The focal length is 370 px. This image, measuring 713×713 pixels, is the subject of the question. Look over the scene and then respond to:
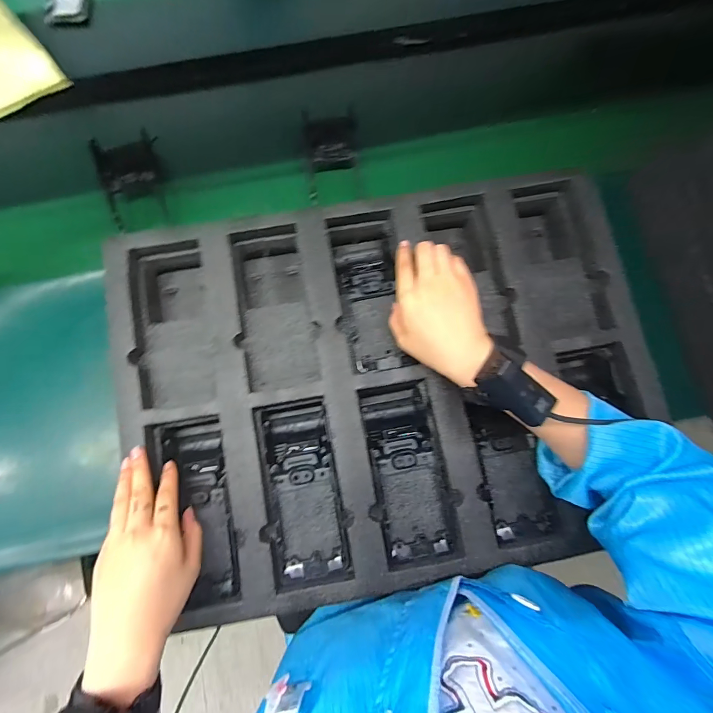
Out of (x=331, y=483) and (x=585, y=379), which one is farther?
(x=585, y=379)

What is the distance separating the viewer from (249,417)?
1.268ft

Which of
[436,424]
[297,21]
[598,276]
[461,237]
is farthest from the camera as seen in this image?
[297,21]

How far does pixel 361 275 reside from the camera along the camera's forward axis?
452mm

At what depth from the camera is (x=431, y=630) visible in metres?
0.26

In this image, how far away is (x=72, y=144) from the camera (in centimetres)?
57.0

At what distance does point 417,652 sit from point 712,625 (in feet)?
0.59

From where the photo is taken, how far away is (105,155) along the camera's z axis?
50.4cm

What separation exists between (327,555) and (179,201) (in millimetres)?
504

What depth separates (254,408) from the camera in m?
0.39

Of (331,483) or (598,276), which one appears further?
(598,276)

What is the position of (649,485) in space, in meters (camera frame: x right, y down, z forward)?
(0.241, 0.107, 0.312)

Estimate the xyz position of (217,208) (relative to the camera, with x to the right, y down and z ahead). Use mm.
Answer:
(-203, -213, 526)

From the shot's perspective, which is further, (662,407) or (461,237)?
(461,237)

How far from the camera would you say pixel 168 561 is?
301 millimetres

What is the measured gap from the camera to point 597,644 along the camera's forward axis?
242 mm

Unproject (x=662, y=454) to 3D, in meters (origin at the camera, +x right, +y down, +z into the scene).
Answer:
(0.258, 0.084, 0.322)

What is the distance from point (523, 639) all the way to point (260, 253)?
0.46 meters

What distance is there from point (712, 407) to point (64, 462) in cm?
117.5

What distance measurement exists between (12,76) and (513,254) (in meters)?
0.49

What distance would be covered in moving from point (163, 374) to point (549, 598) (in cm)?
43.8

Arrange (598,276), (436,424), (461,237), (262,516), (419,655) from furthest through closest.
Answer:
(461,237) > (598,276) > (436,424) > (262,516) > (419,655)

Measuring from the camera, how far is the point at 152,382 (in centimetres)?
41.0
